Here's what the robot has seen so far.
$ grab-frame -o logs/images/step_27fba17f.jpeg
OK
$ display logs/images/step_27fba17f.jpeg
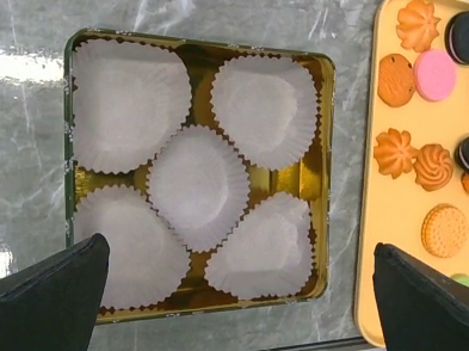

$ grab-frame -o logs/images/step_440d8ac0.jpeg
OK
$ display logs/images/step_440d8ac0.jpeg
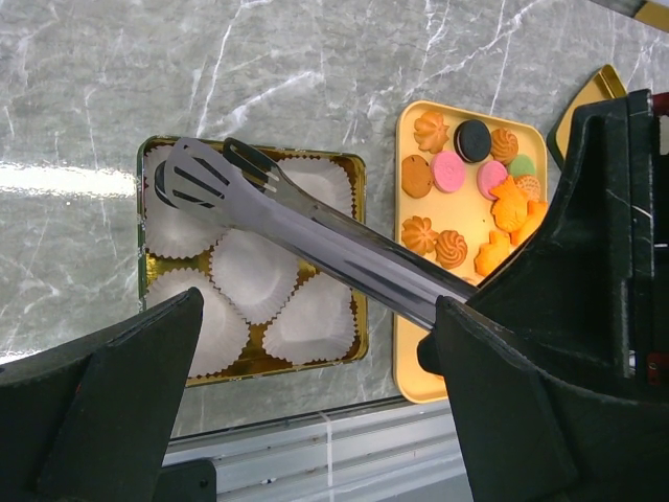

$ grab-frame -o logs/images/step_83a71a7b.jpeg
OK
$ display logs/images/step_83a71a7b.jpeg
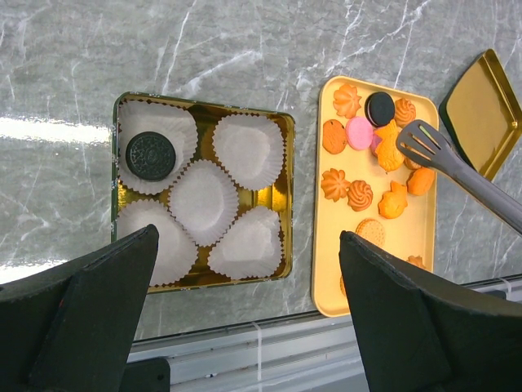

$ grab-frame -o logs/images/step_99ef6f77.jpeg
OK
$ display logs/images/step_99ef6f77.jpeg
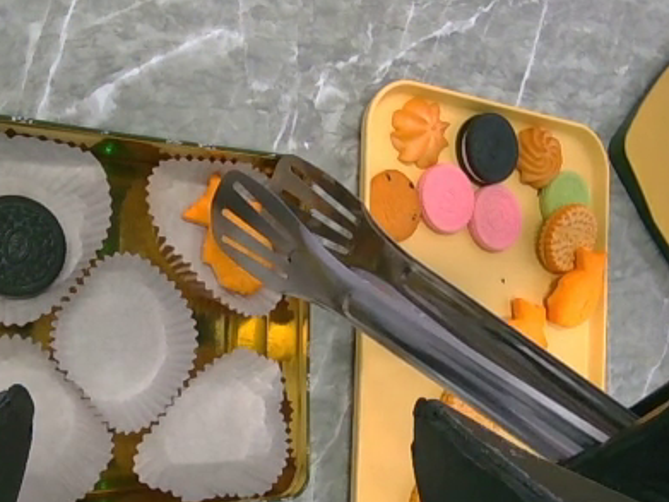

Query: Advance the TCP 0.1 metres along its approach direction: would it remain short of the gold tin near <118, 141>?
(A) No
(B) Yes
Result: (B) Yes
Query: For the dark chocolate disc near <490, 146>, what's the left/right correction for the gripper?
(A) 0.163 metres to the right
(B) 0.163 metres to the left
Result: (A) 0.163 metres to the right
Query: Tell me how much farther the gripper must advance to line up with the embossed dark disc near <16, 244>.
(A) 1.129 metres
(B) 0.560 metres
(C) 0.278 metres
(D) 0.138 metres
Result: (D) 0.138 metres
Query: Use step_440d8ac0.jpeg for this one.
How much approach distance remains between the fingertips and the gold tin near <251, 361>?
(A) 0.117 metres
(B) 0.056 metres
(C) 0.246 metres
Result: (B) 0.056 metres
